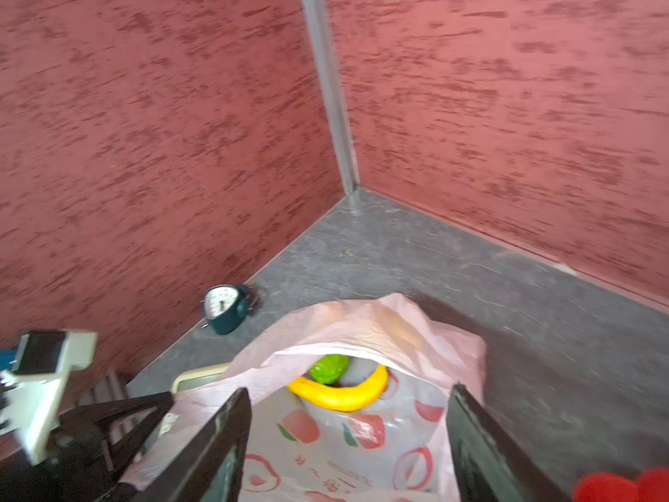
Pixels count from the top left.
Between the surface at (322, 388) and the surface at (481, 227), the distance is 47 cm.
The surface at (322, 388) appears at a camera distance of 46 cm.
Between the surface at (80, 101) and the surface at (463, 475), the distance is 60 cm.
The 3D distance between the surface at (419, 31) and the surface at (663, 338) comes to 60 cm.
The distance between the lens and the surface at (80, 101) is 42 cm.
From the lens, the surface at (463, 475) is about 8 cm away.
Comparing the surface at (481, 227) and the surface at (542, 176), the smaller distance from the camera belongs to the surface at (542, 176).
